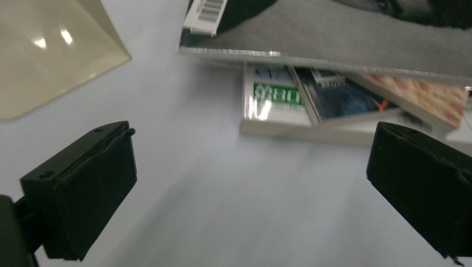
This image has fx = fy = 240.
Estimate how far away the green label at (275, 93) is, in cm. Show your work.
Actual size ≈ 2.8 cm
Edges: (254, 91), (299, 96)
Size in the image = √((299 − 254)² + (96 − 91)²) = 45 px
Depth = focal length × actual size ÷ size in the image = 240 × 2.8 ÷ 45 = 14.9 cm
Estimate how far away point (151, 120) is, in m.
0.148
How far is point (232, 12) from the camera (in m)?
0.150
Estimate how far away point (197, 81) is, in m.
0.166
